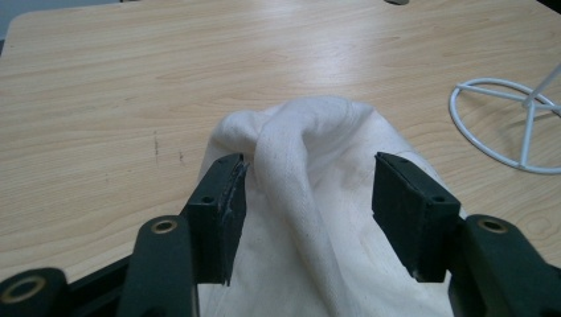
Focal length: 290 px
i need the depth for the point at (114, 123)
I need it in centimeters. 28.1 centimeters
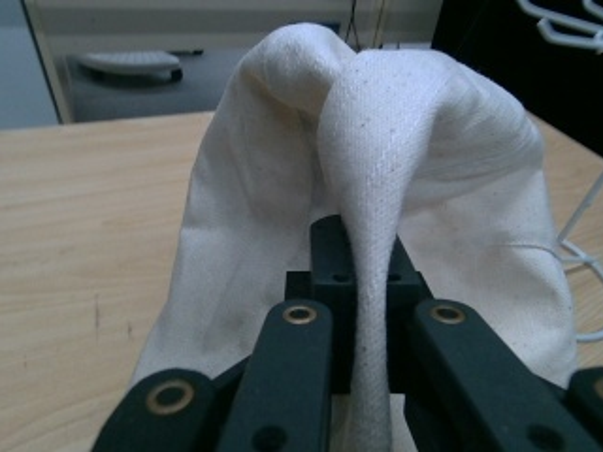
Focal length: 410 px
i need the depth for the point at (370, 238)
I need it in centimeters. 8.6 centimeters
